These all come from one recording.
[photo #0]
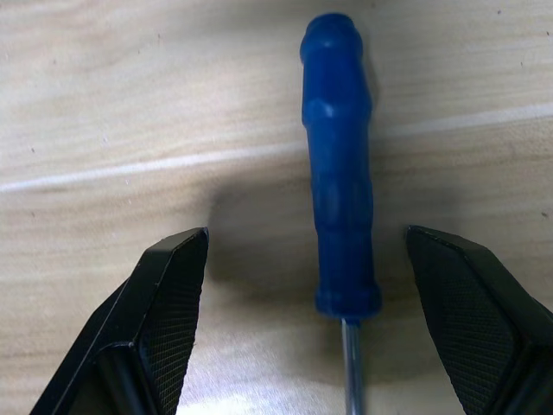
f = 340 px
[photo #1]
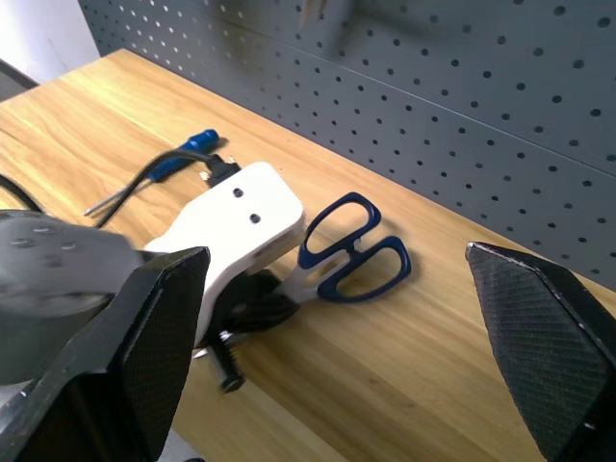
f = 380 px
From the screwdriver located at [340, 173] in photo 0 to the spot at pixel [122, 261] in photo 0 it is 0.08 m.
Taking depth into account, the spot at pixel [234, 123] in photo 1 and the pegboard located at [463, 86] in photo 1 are 0.27 m apart.
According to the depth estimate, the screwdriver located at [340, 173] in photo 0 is 0.10 m from the camera.
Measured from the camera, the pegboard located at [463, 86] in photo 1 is 0.30 m away.
